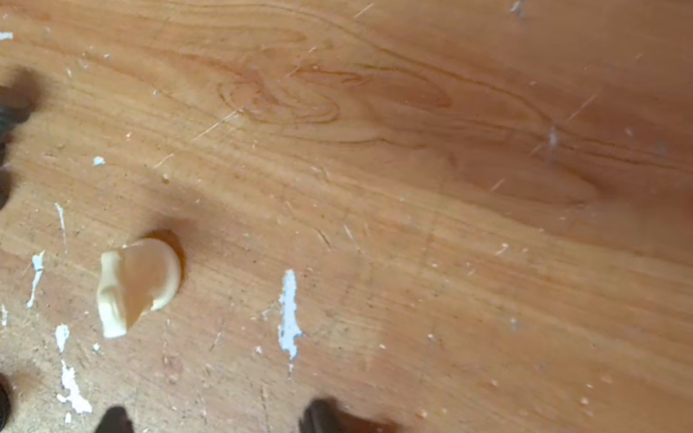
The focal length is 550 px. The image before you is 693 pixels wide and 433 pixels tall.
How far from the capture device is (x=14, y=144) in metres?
0.205

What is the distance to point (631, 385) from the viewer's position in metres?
0.206

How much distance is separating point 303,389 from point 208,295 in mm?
45

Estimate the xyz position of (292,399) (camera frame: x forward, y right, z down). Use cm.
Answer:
(20.8, -2.1, 5.9)

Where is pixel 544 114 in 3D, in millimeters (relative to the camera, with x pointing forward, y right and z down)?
(201, 63, -33)

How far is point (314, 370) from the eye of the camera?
0.681ft

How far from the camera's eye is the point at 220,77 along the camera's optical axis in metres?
0.202

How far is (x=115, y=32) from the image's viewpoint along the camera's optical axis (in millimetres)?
201

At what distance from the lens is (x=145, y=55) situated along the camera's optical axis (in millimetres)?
202

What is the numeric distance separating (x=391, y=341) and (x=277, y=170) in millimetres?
67

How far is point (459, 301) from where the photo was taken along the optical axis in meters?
0.205

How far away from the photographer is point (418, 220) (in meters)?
0.204

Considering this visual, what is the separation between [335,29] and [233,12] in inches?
1.56

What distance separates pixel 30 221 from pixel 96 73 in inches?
2.50

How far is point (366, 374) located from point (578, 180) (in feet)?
0.304

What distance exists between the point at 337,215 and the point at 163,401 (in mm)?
93

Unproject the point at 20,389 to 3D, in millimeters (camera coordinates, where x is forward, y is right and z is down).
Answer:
(211, -131, 66)

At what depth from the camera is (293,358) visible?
208 mm
